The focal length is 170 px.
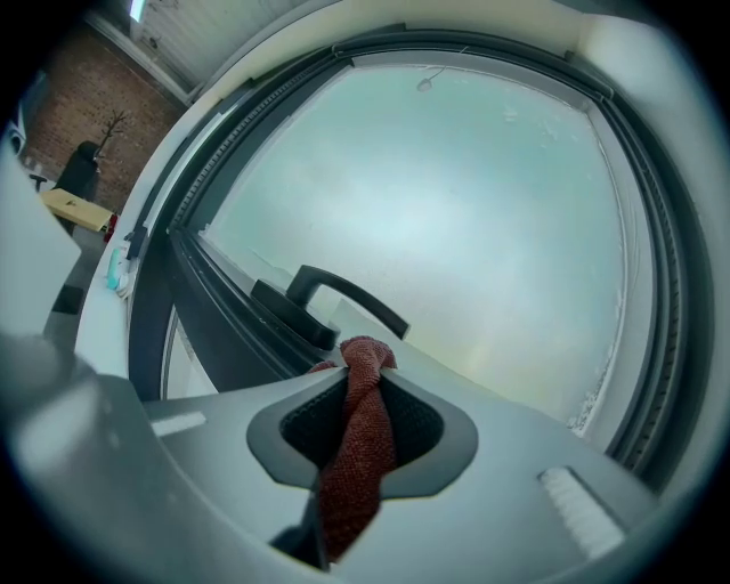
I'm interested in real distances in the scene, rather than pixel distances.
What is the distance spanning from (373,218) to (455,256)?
0.104 metres

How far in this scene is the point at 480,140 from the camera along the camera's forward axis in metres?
0.183

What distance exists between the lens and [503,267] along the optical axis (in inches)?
5.91

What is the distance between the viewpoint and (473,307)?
152mm

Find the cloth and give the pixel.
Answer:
[353, 457]

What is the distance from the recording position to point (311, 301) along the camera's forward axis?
19.7cm

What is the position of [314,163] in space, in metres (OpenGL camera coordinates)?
(-0.089, 0.214, -0.259)

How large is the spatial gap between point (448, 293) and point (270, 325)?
0.172m

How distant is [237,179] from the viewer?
335 millimetres

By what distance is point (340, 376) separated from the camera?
91mm

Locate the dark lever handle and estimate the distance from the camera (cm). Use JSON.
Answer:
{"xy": [356, 294], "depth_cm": 14.1}

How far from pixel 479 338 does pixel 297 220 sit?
27.2 cm

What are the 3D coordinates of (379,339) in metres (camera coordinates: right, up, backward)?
(0.014, -0.054, -0.170)

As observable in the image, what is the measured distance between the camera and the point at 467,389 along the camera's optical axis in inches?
5.43

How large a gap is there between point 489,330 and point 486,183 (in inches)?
6.95

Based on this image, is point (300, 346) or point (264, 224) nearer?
point (300, 346)

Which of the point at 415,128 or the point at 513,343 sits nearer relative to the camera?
the point at 513,343

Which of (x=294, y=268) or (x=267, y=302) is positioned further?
(x=294, y=268)

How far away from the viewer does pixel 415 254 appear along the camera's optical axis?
178 millimetres
